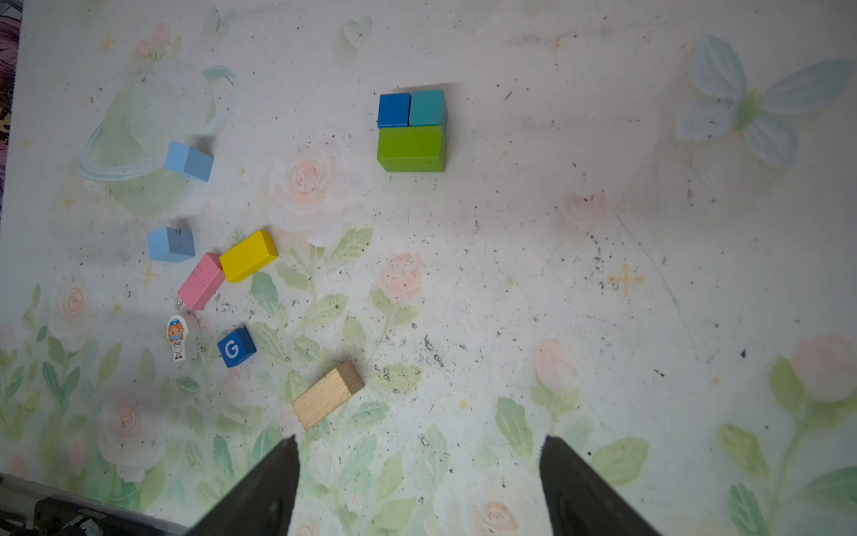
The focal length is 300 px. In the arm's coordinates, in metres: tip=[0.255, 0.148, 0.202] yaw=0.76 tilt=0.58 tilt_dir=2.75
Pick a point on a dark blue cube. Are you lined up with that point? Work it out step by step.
Dark blue cube: pixel (394, 110)
Where the gripper would land: (471, 351)
Gap right in the picture ≈ -0.065 m
Gap up in the picture ≈ 0.211 m
Picture right, in the arm's axes = (cos(yaw), sin(yaw)) = (cos(0.76), sin(0.76)) = (0.725, 0.689)
Picture up, in the arm's axes = (-sin(yaw), cos(yaw)) = (-0.689, 0.725)
Move = gap right × picture right + gap up × picture up = -0.065 × (0.725, 0.689) + 0.211 × (-0.689, 0.725) = (-0.193, 0.108) m
New position = tip + move = (0.255, 0.148) + (-0.193, 0.108) = (0.062, 0.256) m
Length of the move = √((-0.193)² + 0.108²) = 0.221 m
Lined up (within 0.02 m)? 0.221 ≥ 0.02, so no
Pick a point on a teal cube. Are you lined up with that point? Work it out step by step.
Teal cube: pixel (427, 107)
Where the gripper would land: (471, 351)
Gap right in the picture ≈ -0.033 m
Gap up in the picture ≈ 0.208 m
Picture right, in the arm's axes = (cos(yaw), sin(yaw)) = (cos(0.76), sin(0.76)) = (0.725, 0.689)
Picture up, in the arm's axes = (-sin(yaw), cos(yaw)) = (-0.689, 0.725)
Move = gap right × picture right + gap up × picture up = -0.033 × (0.725, 0.689) + 0.208 × (-0.689, 0.725) = (-0.167, 0.128) m
New position = tip + move = (0.255, 0.148) + (-0.167, 0.128) = (0.088, 0.276) m
Length of the move = √((-0.167)² + 0.128²) = 0.210 m
Lined up (within 0.02 m)? 0.210 ≥ 0.02, so no
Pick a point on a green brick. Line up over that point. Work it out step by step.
Green brick: pixel (411, 148)
Where the gripper would land: (471, 351)
Gap right in the picture ≈ -0.049 m
Gap up in the picture ≈ 0.173 m
Picture right, in the arm's axes = (cos(yaw), sin(yaw)) = (cos(0.76), sin(0.76)) = (0.725, 0.689)
Picture up, in the arm's axes = (-sin(yaw), cos(yaw)) = (-0.689, 0.725)
Move = gap right × picture right + gap up × picture up = -0.049 × (0.725, 0.689) + 0.173 × (-0.689, 0.725) = (-0.155, 0.092) m
New position = tip + move = (0.255, 0.148) + (-0.155, 0.092) = (0.100, 0.240) m
Length of the move = √((-0.155)² + 0.092²) = 0.180 m
Lined up before moving (within 0.02 m)? 0.180 ≥ 0.02, so no
